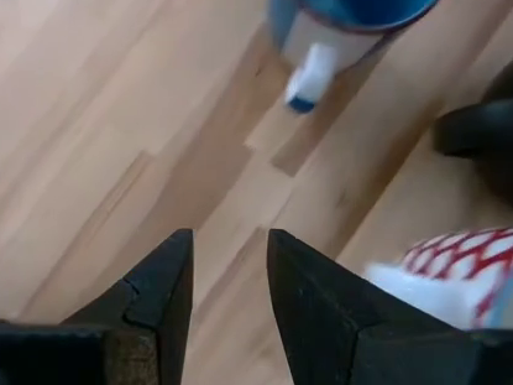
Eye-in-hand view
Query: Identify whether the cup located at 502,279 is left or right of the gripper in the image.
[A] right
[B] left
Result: A
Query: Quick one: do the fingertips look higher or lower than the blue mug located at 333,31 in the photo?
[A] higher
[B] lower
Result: B
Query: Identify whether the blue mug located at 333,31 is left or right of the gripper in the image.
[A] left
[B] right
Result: B
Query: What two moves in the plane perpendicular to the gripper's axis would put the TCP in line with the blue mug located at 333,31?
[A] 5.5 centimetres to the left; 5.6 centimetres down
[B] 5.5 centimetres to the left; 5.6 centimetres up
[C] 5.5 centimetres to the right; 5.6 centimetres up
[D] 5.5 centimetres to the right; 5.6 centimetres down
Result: C
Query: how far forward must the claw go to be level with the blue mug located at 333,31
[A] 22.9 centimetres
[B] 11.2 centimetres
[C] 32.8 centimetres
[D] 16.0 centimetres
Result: B
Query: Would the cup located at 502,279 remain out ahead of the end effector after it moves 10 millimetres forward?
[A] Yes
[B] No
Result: A
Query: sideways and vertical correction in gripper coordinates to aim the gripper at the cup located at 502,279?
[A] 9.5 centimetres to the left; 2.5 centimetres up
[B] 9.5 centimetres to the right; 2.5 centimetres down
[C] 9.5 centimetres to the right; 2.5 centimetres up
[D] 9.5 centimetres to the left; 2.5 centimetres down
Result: B
